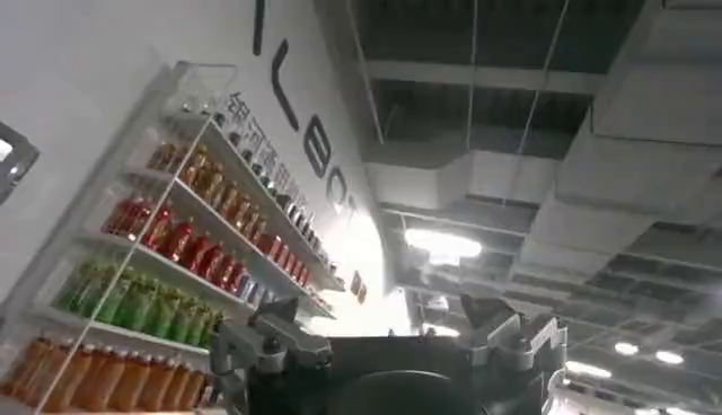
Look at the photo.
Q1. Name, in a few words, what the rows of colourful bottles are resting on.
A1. White wall shelves

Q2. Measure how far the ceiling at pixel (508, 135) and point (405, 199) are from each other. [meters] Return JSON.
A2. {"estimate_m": 1.7}

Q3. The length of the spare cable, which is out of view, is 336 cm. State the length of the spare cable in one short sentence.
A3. The spare cable is 336 cm long.

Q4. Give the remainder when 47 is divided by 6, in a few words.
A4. The remainder is 5

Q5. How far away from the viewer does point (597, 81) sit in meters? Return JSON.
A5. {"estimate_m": 3.4}

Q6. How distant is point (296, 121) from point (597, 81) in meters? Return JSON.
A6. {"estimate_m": 2.7}

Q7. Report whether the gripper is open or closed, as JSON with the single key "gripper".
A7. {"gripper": "open"}

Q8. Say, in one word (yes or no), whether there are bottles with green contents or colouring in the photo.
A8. Yes

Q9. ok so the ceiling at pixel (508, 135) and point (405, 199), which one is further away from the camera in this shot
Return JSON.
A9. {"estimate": "point (405, 199)"}

